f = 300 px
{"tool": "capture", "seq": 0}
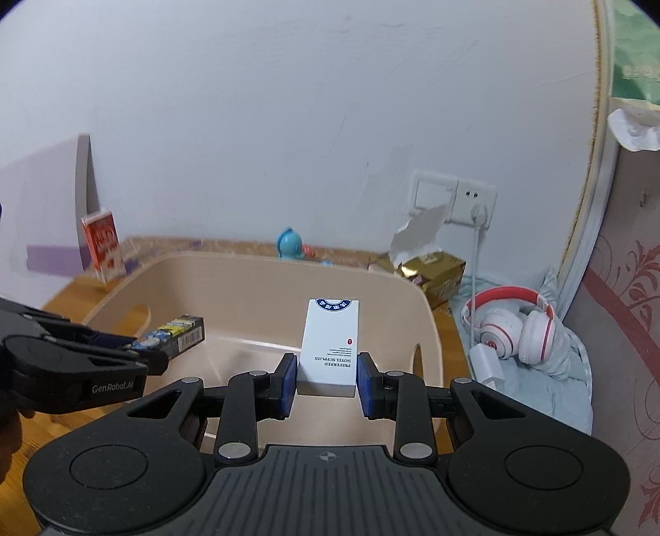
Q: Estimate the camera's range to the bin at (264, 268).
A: about 13.0 inches
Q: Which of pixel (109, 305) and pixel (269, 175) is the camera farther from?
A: pixel (269, 175)
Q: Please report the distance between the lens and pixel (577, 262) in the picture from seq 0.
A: about 20.5 inches
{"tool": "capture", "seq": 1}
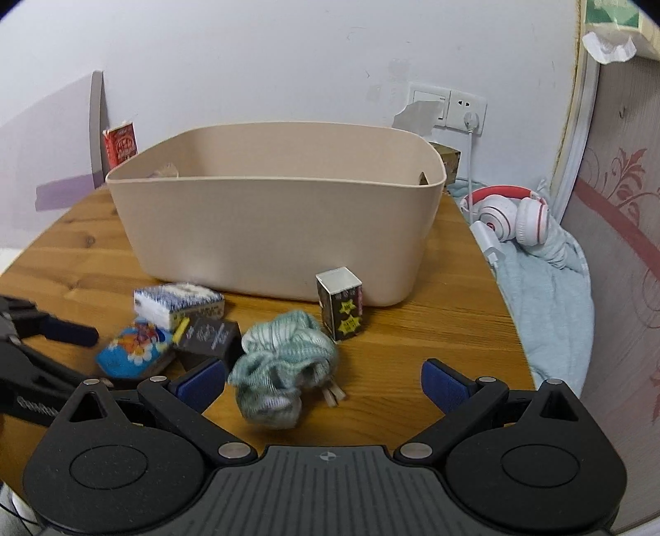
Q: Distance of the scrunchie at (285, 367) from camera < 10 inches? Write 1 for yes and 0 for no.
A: 1
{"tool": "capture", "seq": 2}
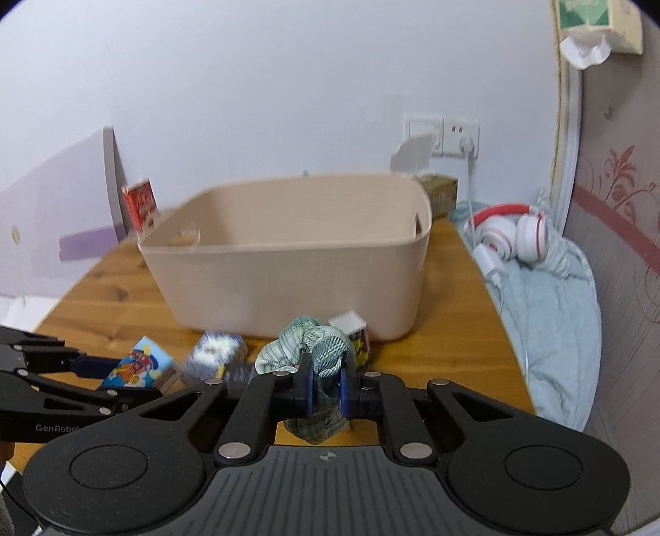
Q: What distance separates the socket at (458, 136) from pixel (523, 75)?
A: about 9.6 inches
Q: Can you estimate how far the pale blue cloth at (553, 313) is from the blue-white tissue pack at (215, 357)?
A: about 20.5 inches
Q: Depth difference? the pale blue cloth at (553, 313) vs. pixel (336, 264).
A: about 7.4 inches
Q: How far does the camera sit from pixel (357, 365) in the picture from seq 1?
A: about 8.9 inches
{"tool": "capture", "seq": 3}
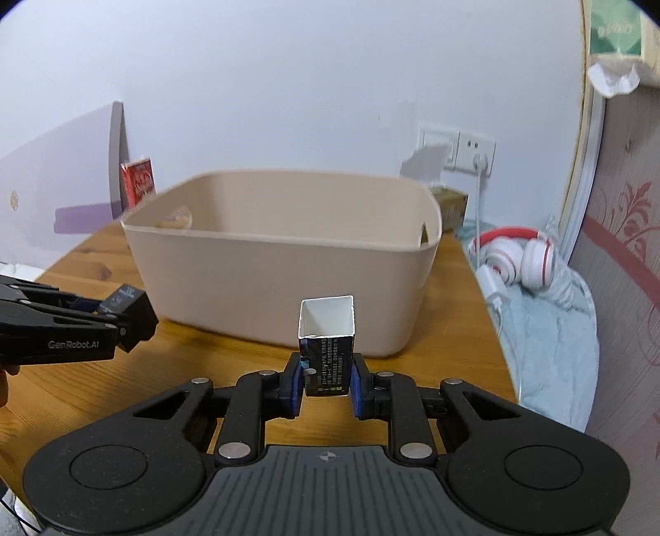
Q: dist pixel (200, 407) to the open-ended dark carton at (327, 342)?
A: about 2.1 inches
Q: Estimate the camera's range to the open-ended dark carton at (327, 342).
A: about 4.5 inches
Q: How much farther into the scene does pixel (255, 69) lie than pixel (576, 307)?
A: about 3.8 inches
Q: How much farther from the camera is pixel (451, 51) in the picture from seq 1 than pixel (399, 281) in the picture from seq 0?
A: 6.0 inches
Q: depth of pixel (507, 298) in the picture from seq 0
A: about 21.3 inches
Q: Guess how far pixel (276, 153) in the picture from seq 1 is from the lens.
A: about 14.4 inches
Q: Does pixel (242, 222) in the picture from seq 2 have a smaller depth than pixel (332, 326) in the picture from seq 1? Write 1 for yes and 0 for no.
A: 0
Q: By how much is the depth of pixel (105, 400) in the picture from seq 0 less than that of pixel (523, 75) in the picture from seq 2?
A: 14.0 inches
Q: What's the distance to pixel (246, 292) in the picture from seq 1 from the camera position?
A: about 10.5 inches
